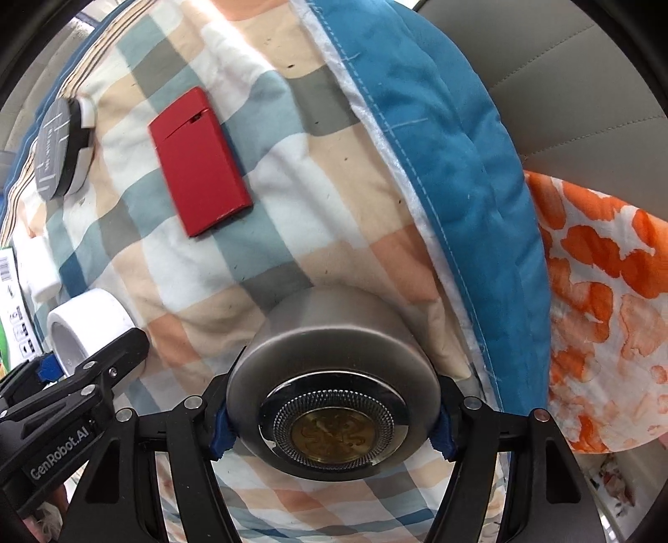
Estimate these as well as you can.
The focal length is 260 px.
Question: quick q: the silver metal cylinder near (329, 376) farther from cam than the red flat case near (198, 163)? Return a boolean.
Answer: False

Question: How far does the camera sit from the point at (333, 173) (mm)? Roughly is fine.
Answer: 82 mm

Question: So how far away from us is the point at (494, 138) in this picture (mm)? Roughly is fine.
Answer: 87 mm

